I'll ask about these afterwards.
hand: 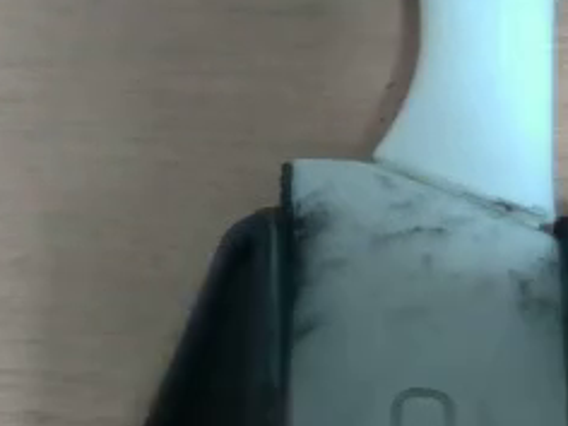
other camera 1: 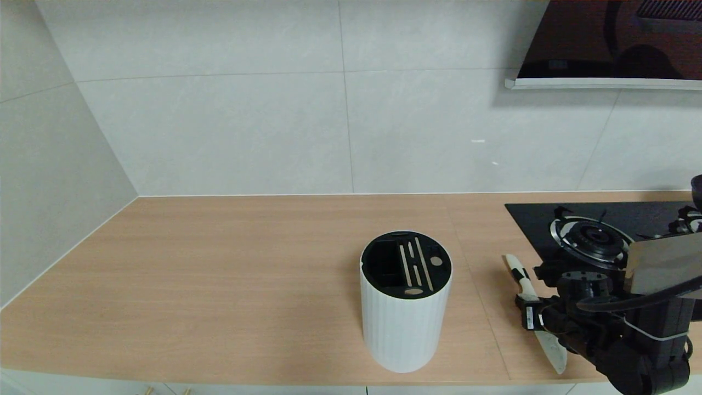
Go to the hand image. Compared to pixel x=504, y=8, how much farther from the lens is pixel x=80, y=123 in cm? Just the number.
3.0
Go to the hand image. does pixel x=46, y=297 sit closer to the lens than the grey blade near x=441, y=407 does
no
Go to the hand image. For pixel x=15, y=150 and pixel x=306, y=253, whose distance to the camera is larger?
pixel x=15, y=150
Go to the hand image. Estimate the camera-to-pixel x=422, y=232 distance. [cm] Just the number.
11.2
